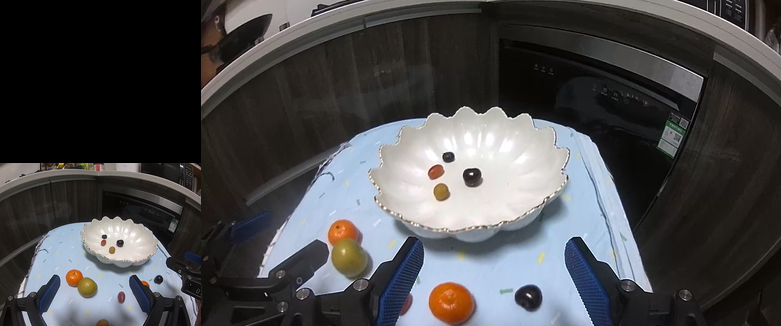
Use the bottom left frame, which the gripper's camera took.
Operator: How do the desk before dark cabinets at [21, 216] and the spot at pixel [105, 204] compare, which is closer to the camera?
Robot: the desk before dark cabinets at [21, 216]
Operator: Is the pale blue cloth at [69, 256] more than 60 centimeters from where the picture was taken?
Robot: no
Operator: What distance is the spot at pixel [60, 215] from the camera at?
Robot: 53.2 centimeters
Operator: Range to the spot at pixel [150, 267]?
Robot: 27.9 centimeters
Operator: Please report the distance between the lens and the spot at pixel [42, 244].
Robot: 33.5 centimeters
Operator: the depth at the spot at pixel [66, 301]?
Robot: 17.9 centimeters
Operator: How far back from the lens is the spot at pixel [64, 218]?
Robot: 56.6 centimeters
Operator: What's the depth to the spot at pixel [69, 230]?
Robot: 44.2 centimeters
